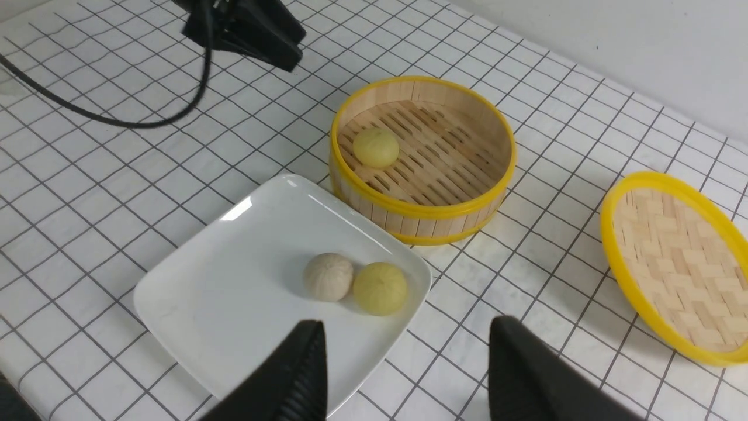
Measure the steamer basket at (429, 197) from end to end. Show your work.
Physical size ≈ 22.6 cm
Edges: (344, 103), (498, 207)
Size in pixels = √((498 - 344)² + (207 - 103)²) = 186 px
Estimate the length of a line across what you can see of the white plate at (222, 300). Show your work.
Physical size ≈ 24.1 cm
Edges: (204, 386), (354, 211)
Size in pixels = √((354 - 204)² + (386 - 211)²) = 230 px
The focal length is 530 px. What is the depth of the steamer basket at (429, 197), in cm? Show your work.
Depth = focal length · physical size / size in pixels = 530 · 22.6 / 186 = 64.4 cm
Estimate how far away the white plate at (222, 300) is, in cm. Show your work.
Depth = focal length · physical size / size in pixels = 530 · 24.1 / 230 = 55.5 cm
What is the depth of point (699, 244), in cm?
62.1
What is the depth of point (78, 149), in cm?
66.9
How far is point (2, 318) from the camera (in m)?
0.527
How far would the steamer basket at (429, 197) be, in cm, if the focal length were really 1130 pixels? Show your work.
Depth = focal length · physical size / size in pixels = 1130 · 22.6 / 186 = 137.3 cm
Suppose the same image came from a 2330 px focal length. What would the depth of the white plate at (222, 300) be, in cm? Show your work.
Depth = focal length · physical size / size in pixels = 2330 · 24.1 / 230 = 244.1 cm
